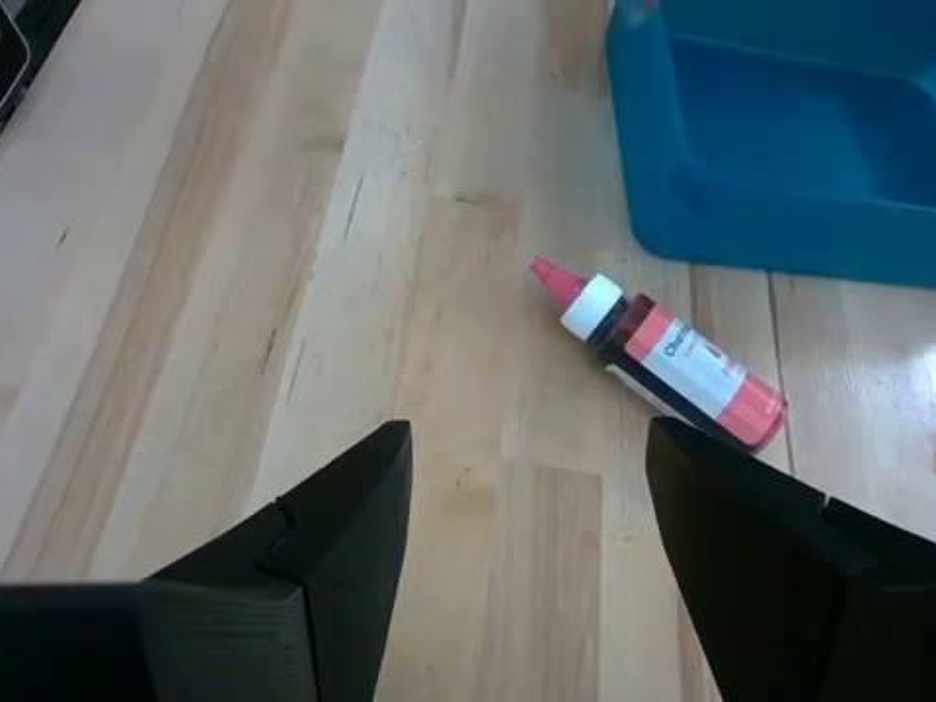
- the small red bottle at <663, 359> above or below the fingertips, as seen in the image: above
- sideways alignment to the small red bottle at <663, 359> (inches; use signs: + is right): 2.3
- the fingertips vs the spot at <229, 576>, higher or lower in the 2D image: higher
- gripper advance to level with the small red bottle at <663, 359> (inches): 5.4
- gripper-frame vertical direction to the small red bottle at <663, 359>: down
